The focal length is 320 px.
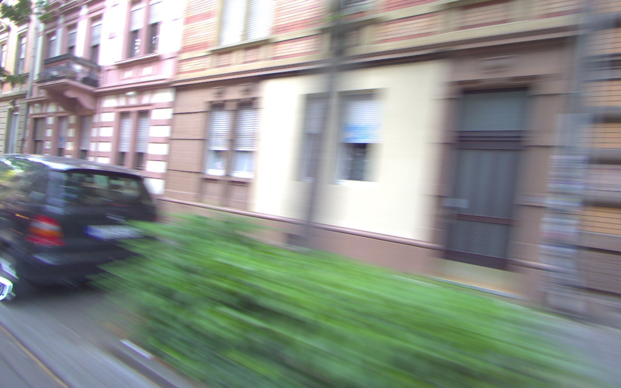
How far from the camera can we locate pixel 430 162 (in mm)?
5774

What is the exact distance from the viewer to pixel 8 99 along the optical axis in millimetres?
16521

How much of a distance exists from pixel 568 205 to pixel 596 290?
1187 millimetres

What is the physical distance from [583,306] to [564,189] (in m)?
1.62

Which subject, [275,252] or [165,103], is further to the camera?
[165,103]

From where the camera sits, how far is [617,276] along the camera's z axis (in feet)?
14.4

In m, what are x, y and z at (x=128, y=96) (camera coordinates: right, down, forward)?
(-6.11, -3.41, 10.62)

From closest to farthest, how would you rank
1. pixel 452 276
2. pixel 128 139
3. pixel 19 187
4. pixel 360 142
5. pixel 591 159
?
1. pixel 19 187
2. pixel 591 159
3. pixel 452 276
4. pixel 360 142
5. pixel 128 139

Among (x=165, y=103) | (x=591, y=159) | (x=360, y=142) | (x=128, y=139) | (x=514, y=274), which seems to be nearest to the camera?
(x=591, y=159)

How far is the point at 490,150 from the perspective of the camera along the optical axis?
216 inches

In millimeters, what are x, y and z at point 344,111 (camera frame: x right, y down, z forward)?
(283, -757, 2754)

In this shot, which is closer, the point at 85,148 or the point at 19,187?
the point at 19,187

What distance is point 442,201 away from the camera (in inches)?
225

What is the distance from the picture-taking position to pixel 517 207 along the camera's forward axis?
526 centimetres

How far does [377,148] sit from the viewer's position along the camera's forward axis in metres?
6.29

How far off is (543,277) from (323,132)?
14.1 ft

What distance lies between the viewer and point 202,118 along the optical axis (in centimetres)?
896

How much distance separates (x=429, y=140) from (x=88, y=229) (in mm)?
5316

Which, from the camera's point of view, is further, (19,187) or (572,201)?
(572,201)

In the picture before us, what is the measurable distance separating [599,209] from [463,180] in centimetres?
186

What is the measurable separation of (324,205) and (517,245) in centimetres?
415

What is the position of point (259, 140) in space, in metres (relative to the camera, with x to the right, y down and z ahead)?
(-1.29, -1.48, 7.87)

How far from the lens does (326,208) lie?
9.11 ft
